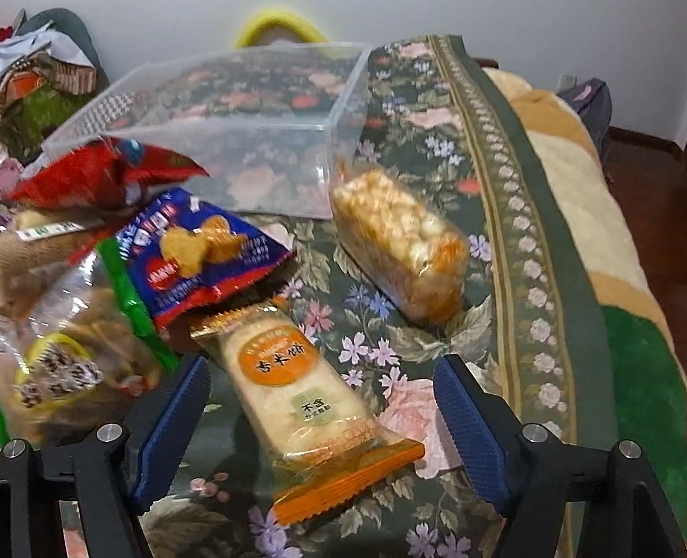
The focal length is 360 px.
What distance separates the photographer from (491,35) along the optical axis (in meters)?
1.115

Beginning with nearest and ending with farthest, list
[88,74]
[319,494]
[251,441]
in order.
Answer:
[319,494], [251,441], [88,74]

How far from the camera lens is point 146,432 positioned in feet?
0.219

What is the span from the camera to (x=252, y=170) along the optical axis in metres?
0.205

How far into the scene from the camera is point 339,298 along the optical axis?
18.5 cm

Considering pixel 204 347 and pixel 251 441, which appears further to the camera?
pixel 204 347

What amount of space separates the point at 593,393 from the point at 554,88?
1648mm

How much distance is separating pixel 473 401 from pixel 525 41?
1597 mm

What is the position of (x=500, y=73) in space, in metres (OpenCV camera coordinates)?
(0.216, -0.273, 0.397)

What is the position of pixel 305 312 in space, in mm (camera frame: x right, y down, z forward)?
(-19, 17, 181)

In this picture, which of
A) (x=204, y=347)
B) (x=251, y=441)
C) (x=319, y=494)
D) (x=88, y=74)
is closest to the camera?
(x=319, y=494)

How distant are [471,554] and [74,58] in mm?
1836

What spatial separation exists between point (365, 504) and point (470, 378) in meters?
0.064

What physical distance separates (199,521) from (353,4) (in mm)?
1499

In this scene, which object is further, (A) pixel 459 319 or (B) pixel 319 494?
(A) pixel 459 319

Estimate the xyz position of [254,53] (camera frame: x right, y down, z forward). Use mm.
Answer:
(-79, -208, 279)

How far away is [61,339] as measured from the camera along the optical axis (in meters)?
0.109

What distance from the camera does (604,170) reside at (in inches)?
46.07

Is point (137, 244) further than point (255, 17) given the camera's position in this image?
No

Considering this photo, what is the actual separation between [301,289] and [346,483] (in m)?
0.108

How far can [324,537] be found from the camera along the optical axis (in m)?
0.106

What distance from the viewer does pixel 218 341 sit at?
0.150m

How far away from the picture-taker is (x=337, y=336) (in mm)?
173
